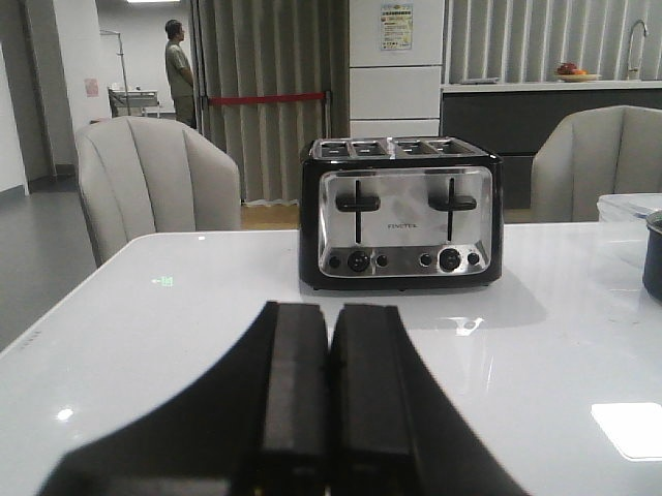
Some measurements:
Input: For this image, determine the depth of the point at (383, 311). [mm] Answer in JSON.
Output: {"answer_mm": 112}
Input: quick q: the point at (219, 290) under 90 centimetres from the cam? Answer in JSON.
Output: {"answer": true}
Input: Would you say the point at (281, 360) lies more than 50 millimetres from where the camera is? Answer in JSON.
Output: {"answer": true}
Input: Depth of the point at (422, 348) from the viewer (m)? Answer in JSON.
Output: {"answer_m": 0.519}
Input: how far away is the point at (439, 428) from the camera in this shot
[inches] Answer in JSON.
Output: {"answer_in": 2.9}
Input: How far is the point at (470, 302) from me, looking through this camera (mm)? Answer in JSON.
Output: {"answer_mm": 624}
